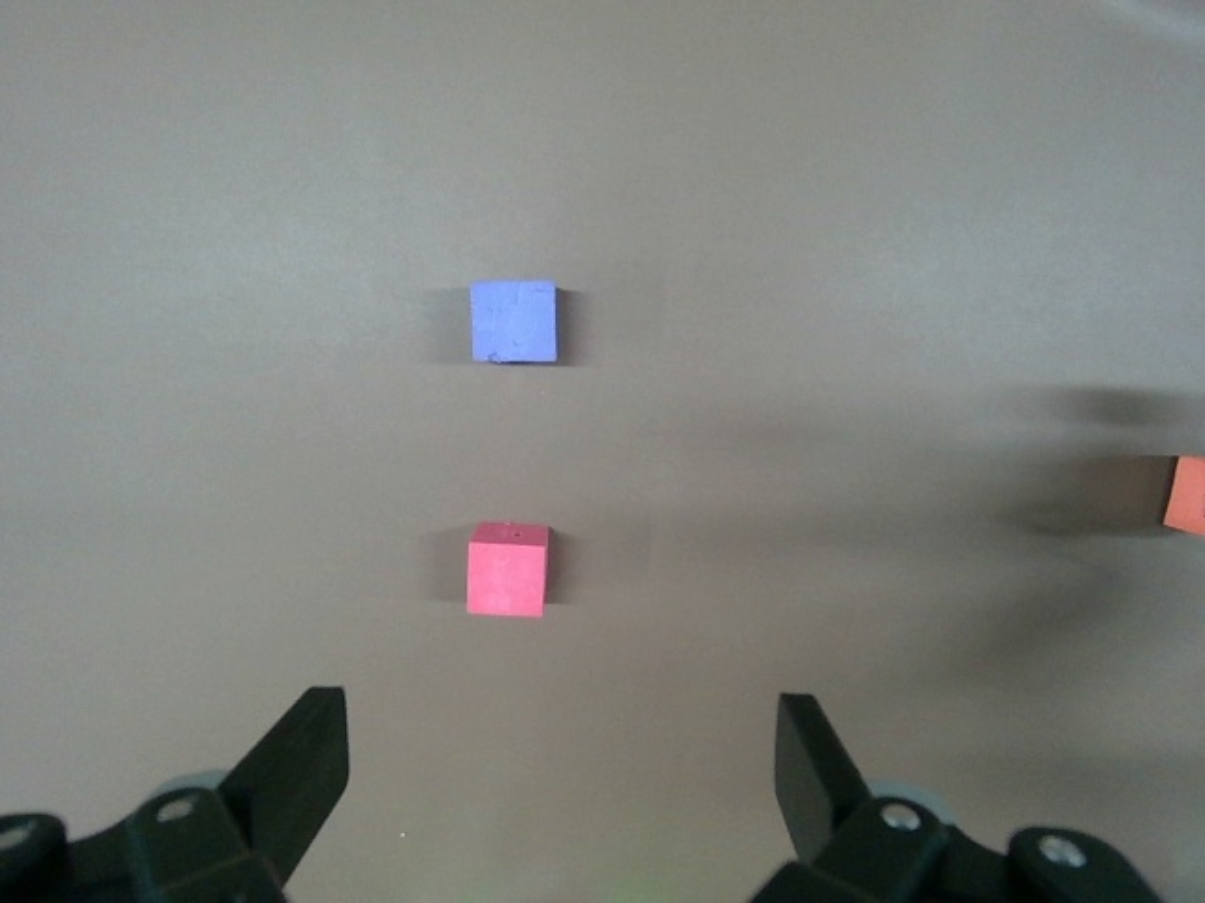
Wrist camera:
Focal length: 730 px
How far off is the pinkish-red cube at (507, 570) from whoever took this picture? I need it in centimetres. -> 57.1 cm
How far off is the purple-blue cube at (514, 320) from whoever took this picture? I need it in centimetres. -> 53.9 cm
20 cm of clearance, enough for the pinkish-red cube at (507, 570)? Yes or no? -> yes
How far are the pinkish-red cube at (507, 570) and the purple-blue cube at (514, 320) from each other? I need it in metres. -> 0.193 m
